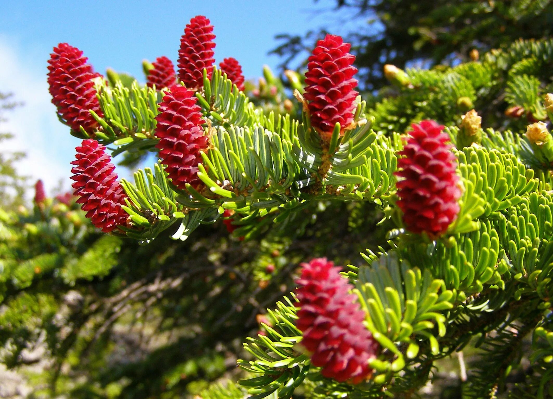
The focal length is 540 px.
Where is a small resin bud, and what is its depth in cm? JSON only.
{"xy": [469, 130], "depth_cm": 23.2}
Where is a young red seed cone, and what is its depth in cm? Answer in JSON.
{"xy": [333, 324], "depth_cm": 13.9}
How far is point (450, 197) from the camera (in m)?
0.151
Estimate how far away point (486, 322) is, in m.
0.231
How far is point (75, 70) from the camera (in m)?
0.232
